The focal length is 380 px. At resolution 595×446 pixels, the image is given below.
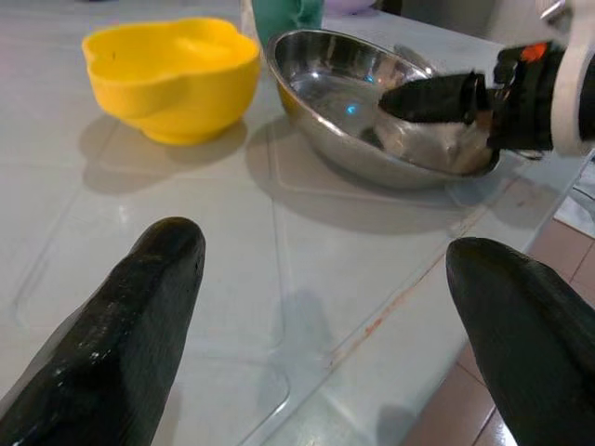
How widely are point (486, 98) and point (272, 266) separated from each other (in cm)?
16.8

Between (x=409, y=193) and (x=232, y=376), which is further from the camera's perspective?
(x=409, y=193)

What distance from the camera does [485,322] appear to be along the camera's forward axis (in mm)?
83

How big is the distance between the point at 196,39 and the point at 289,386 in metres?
0.273

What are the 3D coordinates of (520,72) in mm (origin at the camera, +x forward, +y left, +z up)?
(205, -121, 82)

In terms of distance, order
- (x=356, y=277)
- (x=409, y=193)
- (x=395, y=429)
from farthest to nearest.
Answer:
(x=409, y=193), (x=356, y=277), (x=395, y=429)

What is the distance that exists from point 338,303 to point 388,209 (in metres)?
0.071

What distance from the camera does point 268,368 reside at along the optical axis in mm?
141

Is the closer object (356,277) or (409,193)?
(356,277)

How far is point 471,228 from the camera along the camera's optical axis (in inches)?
8.45

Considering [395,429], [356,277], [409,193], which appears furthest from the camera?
[409,193]

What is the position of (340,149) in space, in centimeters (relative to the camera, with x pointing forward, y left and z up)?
(21.4, -2.3, 4.1)

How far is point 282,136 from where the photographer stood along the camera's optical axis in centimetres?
26.2

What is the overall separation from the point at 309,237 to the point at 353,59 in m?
0.180

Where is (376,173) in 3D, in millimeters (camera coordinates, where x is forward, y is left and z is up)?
(218, -44, 28)

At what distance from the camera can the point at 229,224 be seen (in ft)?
0.640

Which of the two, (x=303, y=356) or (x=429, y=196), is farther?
(x=429, y=196)

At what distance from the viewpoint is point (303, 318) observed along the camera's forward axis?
0.159m

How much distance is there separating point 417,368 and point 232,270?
0.089 metres

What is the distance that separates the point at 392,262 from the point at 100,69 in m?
0.218

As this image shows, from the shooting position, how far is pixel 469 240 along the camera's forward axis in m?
0.096

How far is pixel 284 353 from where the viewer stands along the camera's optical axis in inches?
5.77

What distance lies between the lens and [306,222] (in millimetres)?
201
